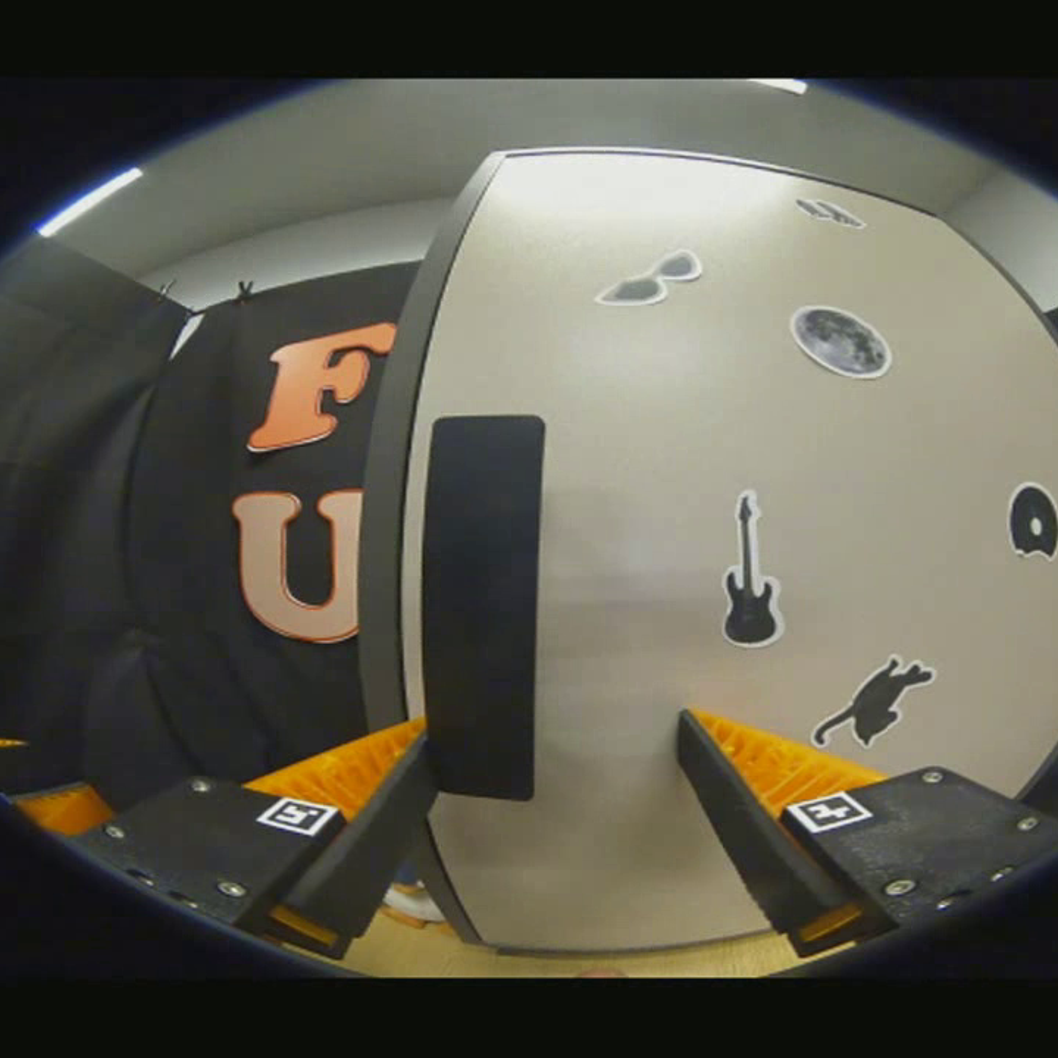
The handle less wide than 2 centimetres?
No
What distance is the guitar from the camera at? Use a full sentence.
The distance between the lens and the guitar is 16.7 centimetres.
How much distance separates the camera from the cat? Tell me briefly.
The depth at the cat is 15.9 centimetres.
